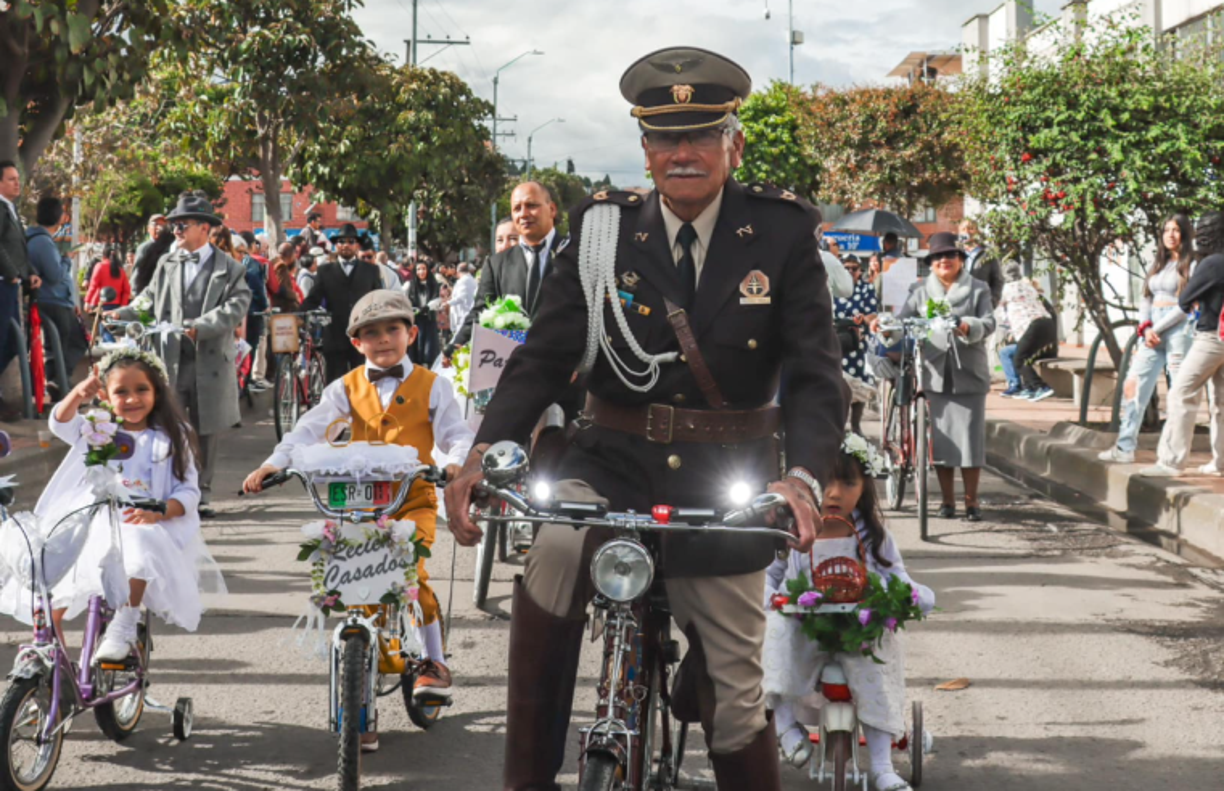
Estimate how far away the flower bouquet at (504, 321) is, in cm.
818.0
